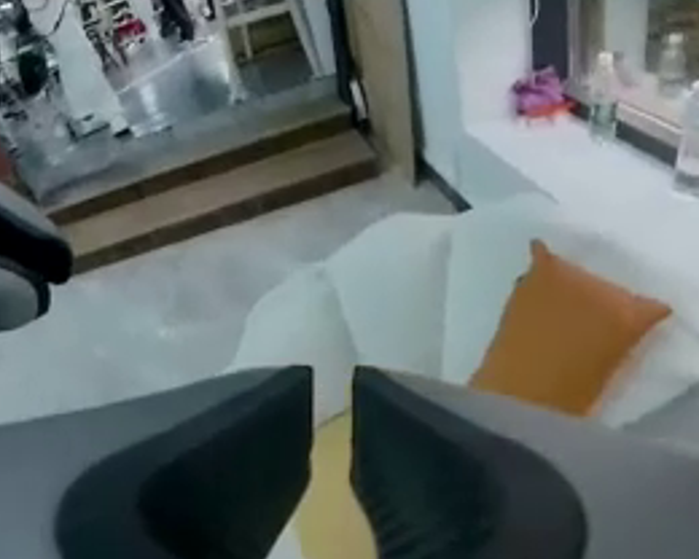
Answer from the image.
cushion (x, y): (565, 326)
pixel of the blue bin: no blue bin in this image
